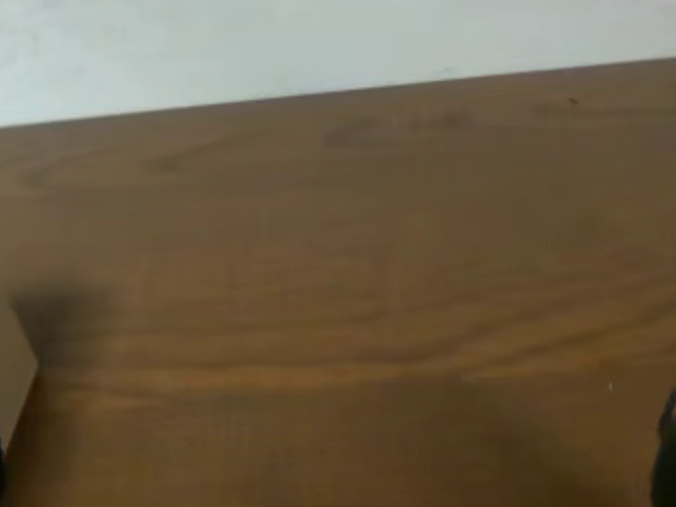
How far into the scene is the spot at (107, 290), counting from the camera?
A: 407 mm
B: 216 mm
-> A: 407 mm
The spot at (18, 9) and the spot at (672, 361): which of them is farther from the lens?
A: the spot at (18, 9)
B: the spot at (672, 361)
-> A: the spot at (18, 9)
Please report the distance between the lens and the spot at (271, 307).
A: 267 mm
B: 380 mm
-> B: 380 mm
